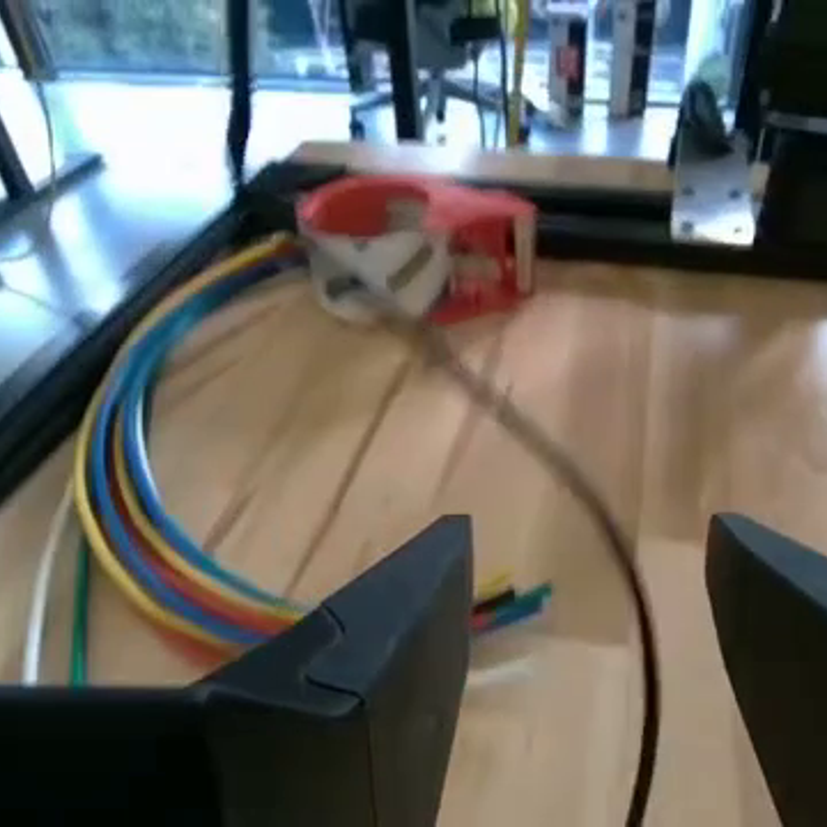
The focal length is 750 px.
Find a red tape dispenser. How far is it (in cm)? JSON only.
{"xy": [428, 237], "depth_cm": 40.5}
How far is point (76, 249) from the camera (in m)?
2.268
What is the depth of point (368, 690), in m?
0.059
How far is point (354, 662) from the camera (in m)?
0.062
